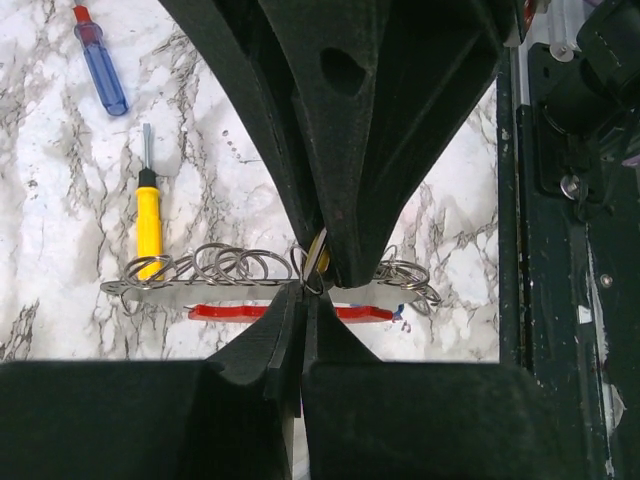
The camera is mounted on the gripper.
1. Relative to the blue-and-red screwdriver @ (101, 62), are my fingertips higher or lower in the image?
lower
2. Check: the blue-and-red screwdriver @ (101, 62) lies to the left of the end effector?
yes
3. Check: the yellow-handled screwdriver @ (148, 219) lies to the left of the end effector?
yes
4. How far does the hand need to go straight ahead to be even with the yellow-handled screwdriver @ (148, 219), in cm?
13.7 cm
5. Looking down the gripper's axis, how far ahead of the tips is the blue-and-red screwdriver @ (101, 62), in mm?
274 mm
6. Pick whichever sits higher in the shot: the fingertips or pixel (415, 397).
the fingertips
